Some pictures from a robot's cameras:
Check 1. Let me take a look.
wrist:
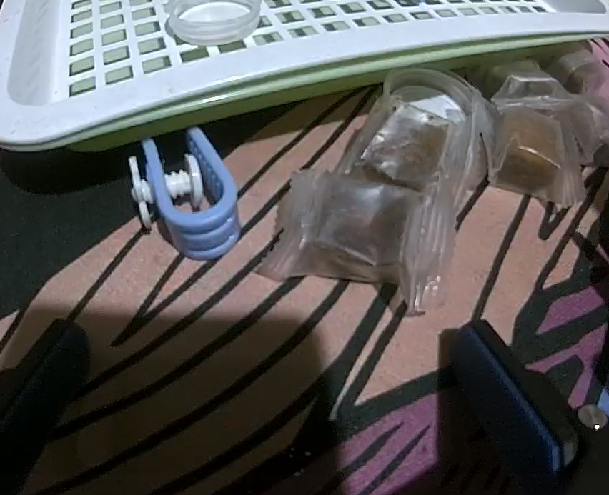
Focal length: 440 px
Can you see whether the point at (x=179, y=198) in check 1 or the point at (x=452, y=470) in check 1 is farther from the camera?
the point at (x=179, y=198) in check 1

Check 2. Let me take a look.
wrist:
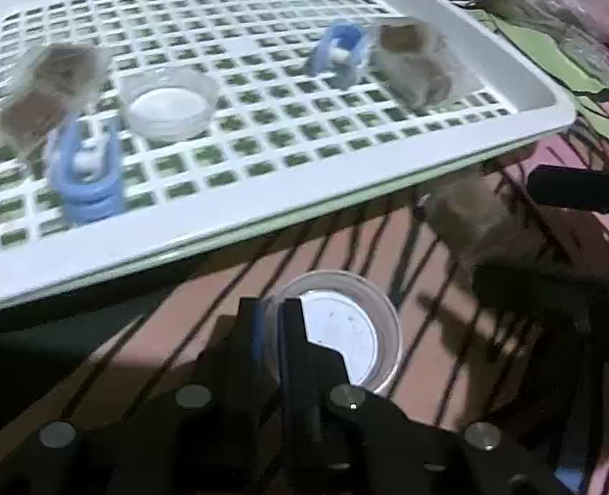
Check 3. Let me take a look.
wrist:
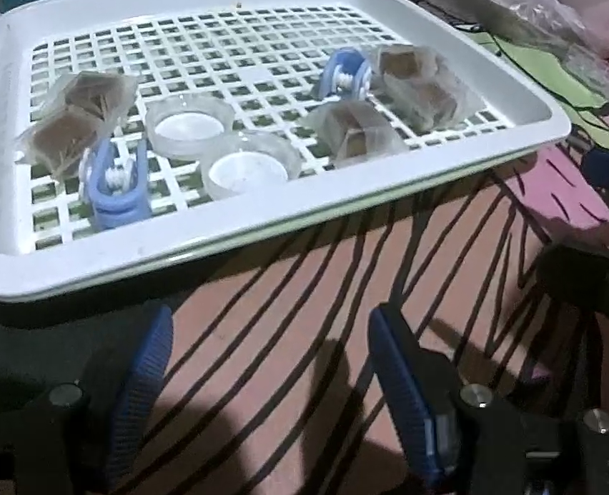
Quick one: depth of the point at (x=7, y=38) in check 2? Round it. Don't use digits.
nineteen centimetres

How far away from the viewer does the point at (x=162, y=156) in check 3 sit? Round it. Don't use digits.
eighteen centimetres

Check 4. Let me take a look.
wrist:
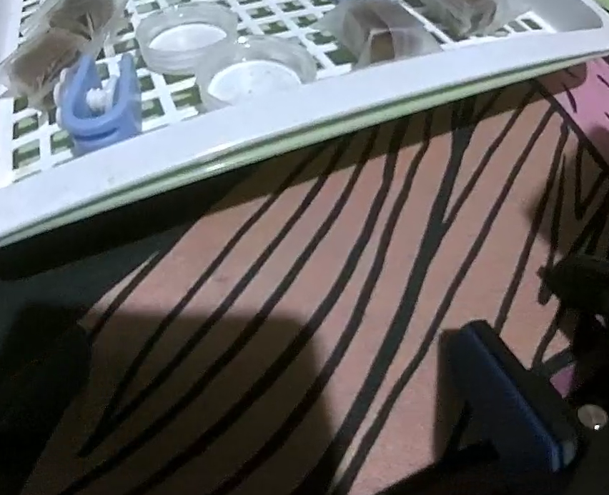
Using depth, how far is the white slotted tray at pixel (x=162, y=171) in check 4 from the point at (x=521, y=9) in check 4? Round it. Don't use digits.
twenty-three centimetres

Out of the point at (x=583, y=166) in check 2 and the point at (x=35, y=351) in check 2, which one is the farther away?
the point at (x=583, y=166) in check 2

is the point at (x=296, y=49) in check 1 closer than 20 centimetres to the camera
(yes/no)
yes

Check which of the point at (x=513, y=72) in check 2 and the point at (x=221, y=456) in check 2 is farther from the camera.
the point at (x=513, y=72) in check 2

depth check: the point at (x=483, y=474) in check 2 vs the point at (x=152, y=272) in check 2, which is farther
the point at (x=152, y=272) in check 2

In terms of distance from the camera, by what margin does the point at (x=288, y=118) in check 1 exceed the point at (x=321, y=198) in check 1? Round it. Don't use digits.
four centimetres

